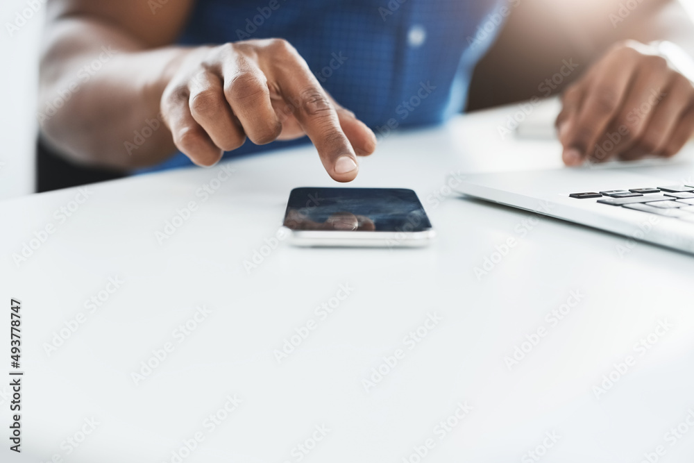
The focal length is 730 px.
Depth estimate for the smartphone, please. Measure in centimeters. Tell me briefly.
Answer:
Measured from the camera, the smartphone is 35.3cm away.
